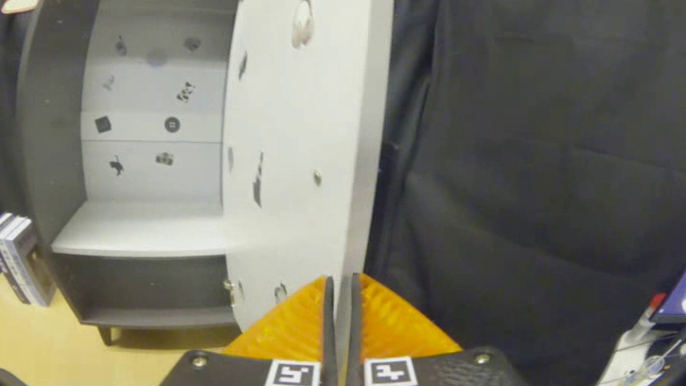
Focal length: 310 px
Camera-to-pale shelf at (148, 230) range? 501 mm.
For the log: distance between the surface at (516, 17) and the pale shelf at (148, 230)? 1102 mm.
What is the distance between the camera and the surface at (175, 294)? 589 mm.
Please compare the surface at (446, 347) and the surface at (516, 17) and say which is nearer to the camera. The surface at (446, 347).
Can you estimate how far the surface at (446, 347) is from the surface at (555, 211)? 744 mm.
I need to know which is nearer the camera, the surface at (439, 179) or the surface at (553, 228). The surface at (553, 228).
